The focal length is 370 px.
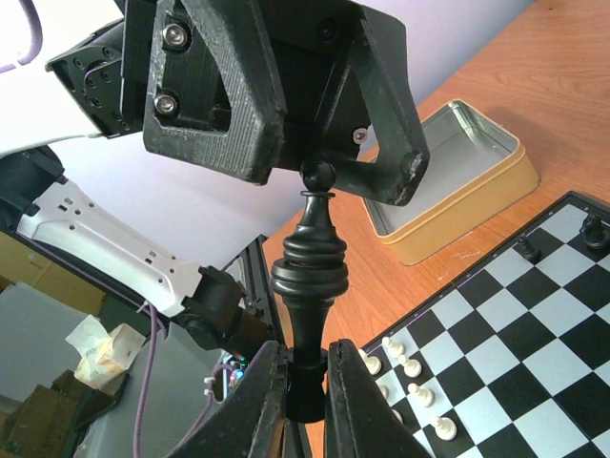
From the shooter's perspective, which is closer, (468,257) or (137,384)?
(468,257)

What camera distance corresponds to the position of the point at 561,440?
24.0cm

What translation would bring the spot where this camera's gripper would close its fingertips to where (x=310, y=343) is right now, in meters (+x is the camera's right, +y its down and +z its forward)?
(0.000, -0.006, -0.009)

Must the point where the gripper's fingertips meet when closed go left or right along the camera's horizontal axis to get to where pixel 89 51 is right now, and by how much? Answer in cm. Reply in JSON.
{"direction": "left", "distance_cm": 12.9}

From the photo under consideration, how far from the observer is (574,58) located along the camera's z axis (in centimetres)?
49.3

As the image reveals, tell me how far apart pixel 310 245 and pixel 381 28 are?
86mm

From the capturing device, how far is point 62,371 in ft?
10.689

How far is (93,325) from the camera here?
84.9 centimetres

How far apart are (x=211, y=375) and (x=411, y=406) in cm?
37.5

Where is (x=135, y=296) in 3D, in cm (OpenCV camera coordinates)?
(-33.4, 13.7, 73.5)

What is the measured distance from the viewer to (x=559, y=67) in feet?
1.648

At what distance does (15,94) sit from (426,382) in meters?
0.396

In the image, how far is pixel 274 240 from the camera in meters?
0.738

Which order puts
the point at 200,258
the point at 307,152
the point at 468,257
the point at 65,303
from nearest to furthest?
1. the point at 307,152
2. the point at 468,257
3. the point at 200,258
4. the point at 65,303

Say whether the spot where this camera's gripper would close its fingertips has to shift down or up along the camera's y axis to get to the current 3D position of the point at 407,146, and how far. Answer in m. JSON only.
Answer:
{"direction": "up", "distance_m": 0.053}

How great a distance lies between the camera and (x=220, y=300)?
1.556 feet

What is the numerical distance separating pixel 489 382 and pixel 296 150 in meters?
0.254

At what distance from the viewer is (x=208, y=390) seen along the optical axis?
54.8cm

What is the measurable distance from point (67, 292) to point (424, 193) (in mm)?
3822

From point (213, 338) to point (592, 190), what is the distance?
44.3cm

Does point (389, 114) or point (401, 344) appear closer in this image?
point (389, 114)

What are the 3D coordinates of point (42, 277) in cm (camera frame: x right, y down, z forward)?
(-237.4, 45.2, 334.1)

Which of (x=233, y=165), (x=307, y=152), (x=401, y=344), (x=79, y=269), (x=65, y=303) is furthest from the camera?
(x=65, y=303)

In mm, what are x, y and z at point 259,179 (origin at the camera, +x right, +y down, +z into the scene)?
(-9, -10, 79)

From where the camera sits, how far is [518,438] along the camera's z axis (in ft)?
0.839

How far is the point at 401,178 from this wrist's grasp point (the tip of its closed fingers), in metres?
0.051

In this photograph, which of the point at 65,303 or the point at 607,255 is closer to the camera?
the point at 607,255
